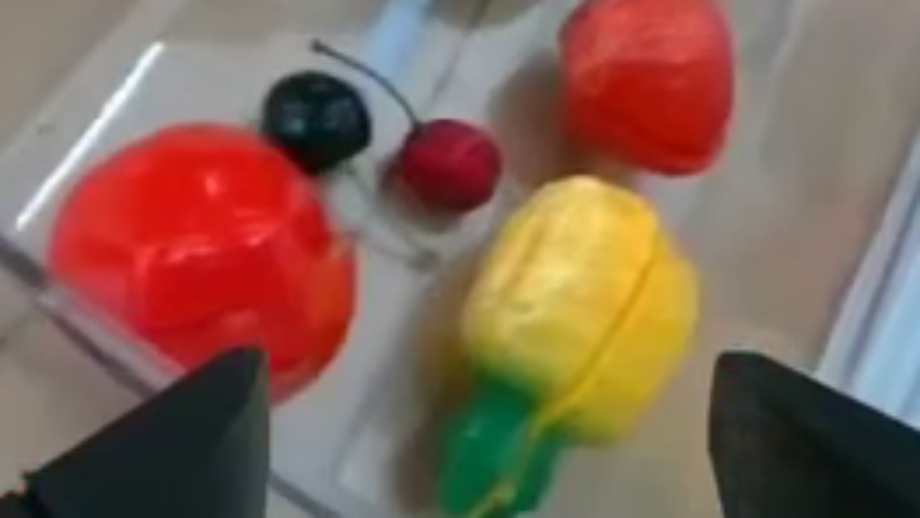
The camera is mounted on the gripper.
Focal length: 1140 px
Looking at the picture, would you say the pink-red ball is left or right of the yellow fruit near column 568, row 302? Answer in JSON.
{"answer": "left"}

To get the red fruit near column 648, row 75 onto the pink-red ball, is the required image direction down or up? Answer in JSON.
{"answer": "down"}

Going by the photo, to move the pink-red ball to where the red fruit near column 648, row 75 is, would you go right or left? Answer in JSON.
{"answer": "right"}

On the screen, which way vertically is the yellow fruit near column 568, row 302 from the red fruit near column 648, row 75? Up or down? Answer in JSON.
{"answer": "down"}

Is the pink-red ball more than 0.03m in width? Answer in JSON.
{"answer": true}

